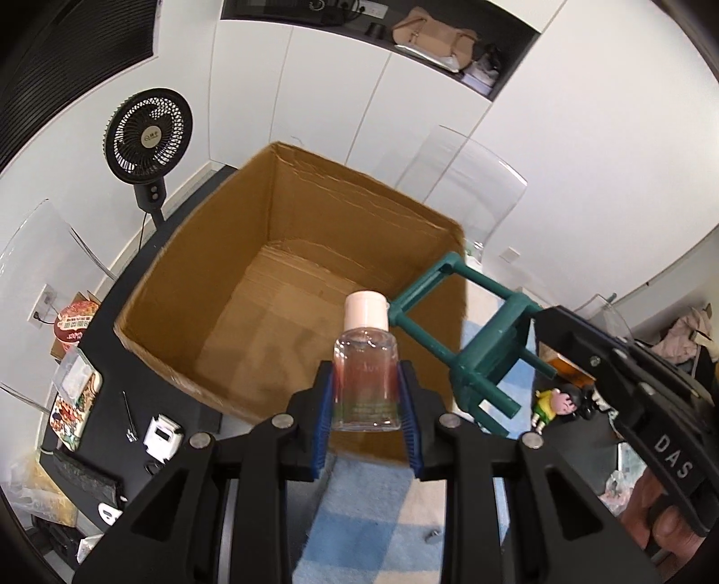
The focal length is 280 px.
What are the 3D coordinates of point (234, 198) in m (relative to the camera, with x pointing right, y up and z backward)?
(-0.151, 0.114, -0.277)

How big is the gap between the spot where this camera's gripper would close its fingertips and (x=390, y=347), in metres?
0.02

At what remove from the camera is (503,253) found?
137.2cm

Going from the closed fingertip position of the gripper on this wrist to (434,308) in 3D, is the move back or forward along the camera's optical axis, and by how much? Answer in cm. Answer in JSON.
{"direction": "forward", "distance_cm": 19.6}

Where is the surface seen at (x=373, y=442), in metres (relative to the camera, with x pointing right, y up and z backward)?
(0.010, -0.186, -0.319)

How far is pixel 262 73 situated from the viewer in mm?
870

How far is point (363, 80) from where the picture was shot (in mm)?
846

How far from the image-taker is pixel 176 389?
0.32 m

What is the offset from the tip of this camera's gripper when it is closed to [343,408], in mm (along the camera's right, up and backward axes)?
(-9, -9, 27)

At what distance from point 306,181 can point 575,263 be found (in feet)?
5.08

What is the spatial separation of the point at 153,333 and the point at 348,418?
0.22 meters

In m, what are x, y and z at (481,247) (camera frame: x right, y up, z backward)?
(0.497, 0.215, -1.103)

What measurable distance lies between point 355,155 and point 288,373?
1111 mm

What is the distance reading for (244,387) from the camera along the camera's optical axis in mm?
343

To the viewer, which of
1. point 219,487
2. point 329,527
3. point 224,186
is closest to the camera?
point 219,487

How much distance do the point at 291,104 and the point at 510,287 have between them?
5.206 feet

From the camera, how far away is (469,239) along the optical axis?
1123 millimetres

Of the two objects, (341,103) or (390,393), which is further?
(341,103)

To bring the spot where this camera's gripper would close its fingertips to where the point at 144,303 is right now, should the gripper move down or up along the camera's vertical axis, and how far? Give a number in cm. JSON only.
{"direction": "up", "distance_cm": 2.9}

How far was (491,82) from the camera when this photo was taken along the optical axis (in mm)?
765

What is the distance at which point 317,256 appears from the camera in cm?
46.7

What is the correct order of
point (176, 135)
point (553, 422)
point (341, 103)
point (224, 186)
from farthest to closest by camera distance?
1. point (341, 103)
2. point (553, 422)
3. point (176, 135)
4. point (224, 186)

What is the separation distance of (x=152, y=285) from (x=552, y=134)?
1.27 m

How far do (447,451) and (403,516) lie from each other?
0.41m

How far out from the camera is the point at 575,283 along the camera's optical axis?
1335mm

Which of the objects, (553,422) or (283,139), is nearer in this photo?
(553,422)

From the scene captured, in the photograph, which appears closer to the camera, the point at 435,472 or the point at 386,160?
the point at 435,472
